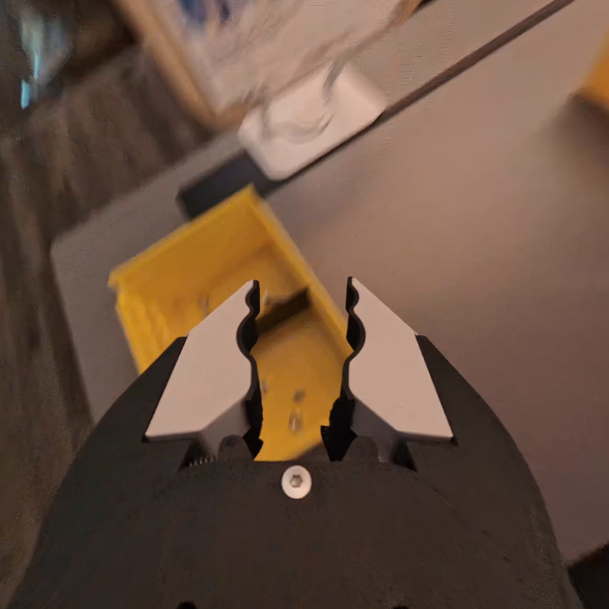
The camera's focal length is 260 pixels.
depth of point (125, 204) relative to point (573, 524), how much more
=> Approximately 23.0 centimeters.
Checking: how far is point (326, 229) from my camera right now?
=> Approximately 39.7 centimeters.
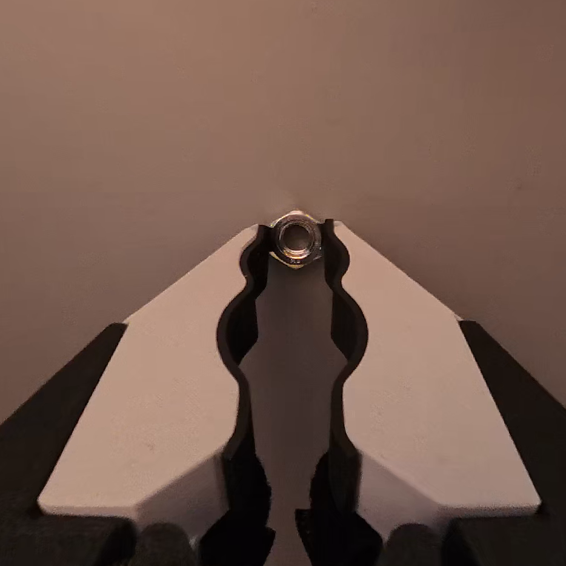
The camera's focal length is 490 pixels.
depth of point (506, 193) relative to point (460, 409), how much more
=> Approximately 7.4 centimeters.
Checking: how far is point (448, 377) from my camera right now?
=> Approximately 8.2 centimeters.
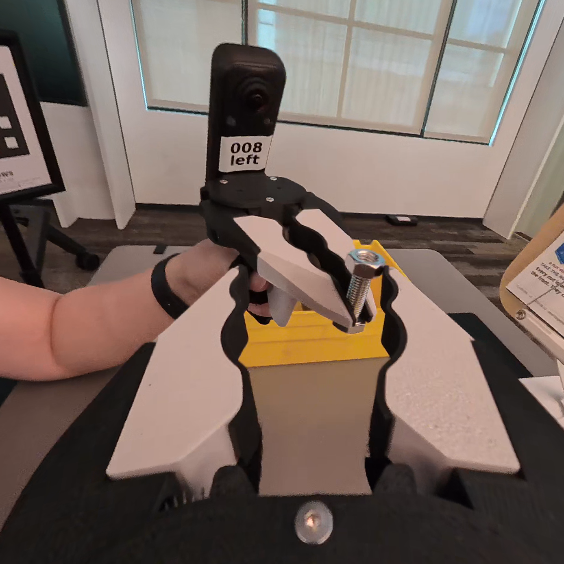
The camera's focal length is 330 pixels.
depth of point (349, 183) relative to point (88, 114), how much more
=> Approximately 64.4 centimeters.
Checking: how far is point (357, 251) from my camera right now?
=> Approximately 15.6 centimeters.
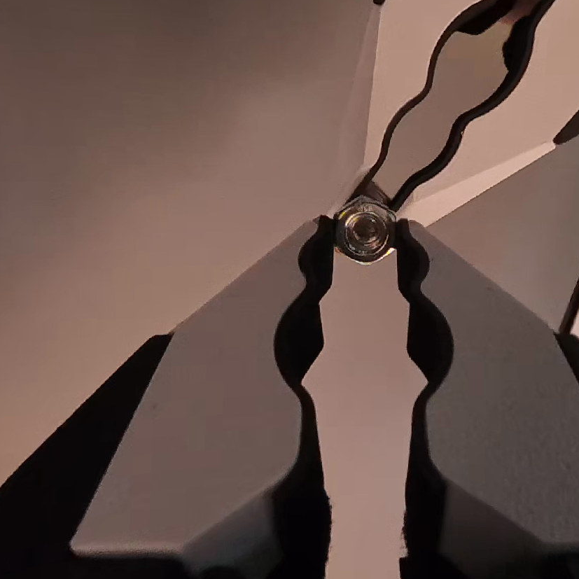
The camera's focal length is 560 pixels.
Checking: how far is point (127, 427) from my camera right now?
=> Approximately 8.2 centimeters.
